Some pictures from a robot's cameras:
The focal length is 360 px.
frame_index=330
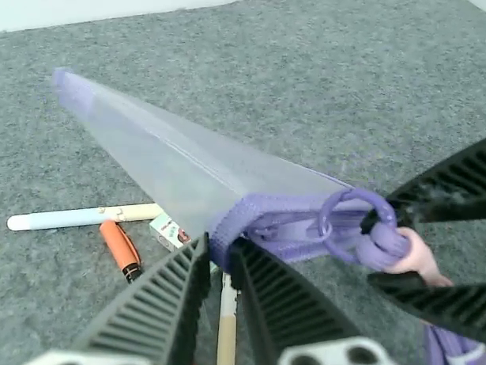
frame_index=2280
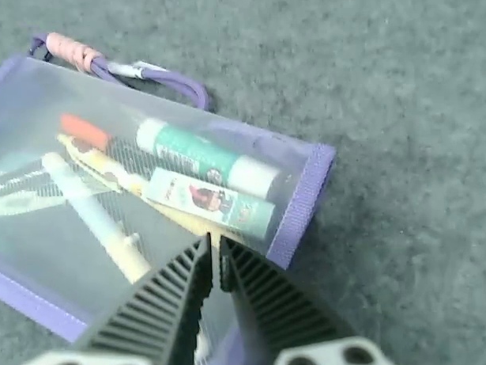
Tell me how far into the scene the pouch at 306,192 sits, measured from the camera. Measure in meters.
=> It's roughly 0.155 m from the lens.
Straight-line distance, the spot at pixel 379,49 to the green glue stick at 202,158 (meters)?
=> I get 0.139 m.
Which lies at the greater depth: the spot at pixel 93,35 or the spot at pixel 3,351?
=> I'd go with the spot at pixel 93,35.
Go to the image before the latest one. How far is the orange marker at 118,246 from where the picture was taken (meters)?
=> Estimated at 0.249 m.
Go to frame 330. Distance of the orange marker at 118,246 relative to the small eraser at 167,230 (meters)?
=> Close to 0.034 m.
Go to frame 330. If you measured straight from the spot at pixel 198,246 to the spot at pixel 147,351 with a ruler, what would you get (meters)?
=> I'd say 0.044 m.
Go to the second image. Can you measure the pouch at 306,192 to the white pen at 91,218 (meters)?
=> roughly 0.115 m
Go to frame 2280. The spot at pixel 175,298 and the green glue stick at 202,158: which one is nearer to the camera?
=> It looks like the spot at pixel 175,298 is nearer.
